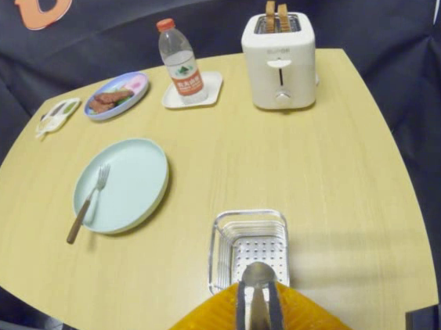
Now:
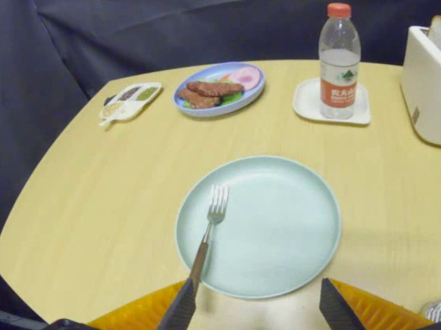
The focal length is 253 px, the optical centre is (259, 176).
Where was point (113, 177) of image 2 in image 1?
[46, 172]
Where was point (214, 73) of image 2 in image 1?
[115, 84]
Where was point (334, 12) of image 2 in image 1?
[162, 27]
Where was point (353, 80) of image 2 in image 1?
[190, 72]
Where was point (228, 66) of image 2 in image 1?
[125, 77]
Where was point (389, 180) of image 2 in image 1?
[220, 143]
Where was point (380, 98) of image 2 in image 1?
[230, 81]
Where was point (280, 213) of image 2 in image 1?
[136, 177]
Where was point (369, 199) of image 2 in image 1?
[200, 160]
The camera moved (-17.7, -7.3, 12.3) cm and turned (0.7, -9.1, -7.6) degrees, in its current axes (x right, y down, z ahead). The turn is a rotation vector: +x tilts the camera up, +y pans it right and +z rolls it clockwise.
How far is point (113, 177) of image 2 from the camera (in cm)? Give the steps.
Same point in image 1: (46, 172)
Lens distortion: too large to triangulate
Estimated depth ~ 42.6 cm
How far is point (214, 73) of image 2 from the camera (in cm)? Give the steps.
Same point in image 1: (115, 84)
Lens distortion: too large to triangulate
Estimated depth ~ 56.8 cm
